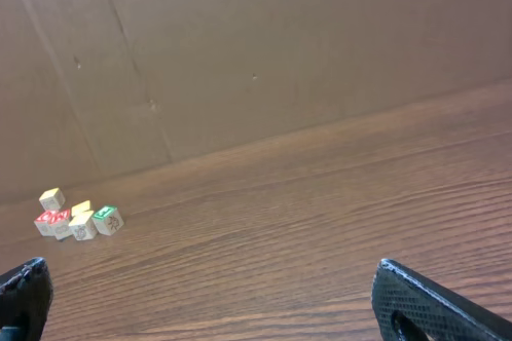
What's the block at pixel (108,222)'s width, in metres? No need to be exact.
0.04 metres

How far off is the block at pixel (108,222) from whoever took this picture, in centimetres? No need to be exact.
Looks like 48 centimetres.

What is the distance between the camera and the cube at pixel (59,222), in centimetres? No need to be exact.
I'd estimate 51 centimetres.

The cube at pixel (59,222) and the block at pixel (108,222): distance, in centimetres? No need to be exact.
Looks like 9 centimetres.

